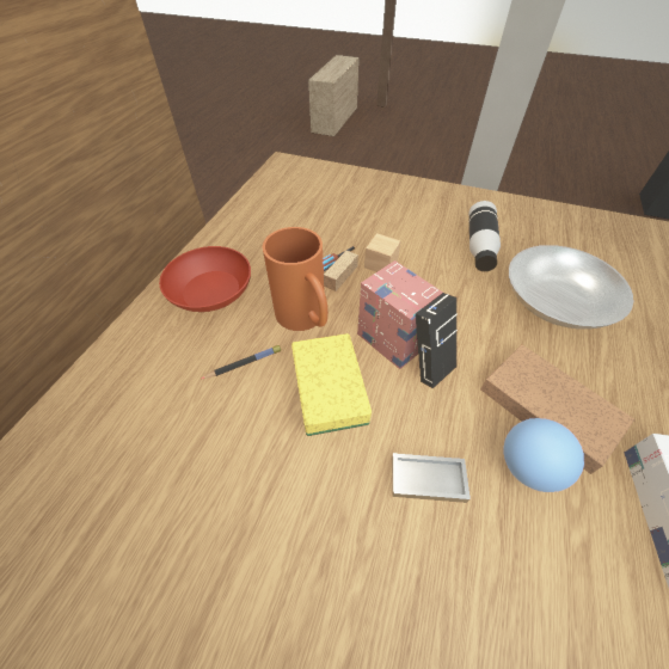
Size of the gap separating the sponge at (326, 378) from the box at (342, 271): 3.9 inches
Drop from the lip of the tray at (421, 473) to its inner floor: 0.3 inches
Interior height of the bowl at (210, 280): 1.1 inches
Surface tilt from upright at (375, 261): 0 degrees
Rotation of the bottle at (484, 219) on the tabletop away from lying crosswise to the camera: 79 degrees
